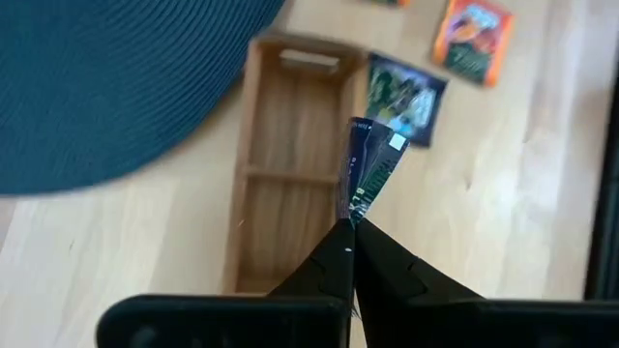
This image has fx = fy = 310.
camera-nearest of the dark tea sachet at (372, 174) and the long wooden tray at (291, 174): the dark tea sachet
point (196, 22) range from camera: 22.7 cm
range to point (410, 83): 26.5 cm
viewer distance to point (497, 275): 27.5 cm
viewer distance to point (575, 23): 30.7 cm
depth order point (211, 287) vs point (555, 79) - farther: point (555, 79)
